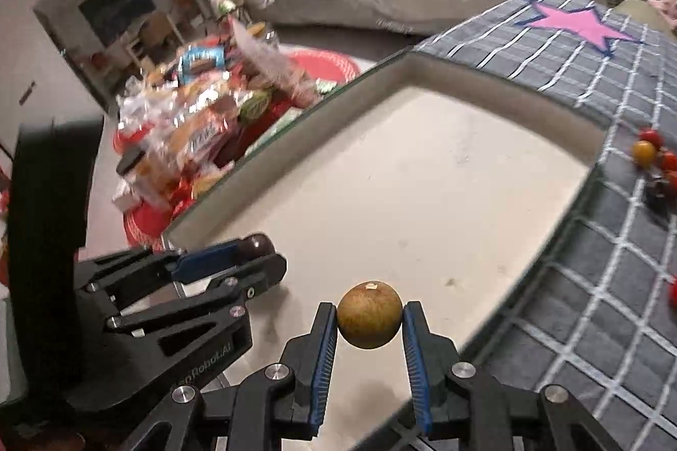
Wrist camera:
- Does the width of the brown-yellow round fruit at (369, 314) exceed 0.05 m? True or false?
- False
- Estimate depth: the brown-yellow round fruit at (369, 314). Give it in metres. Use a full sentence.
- From the lens, the brown-yellow round fruit at (369, 314) is about 0.108 m away.
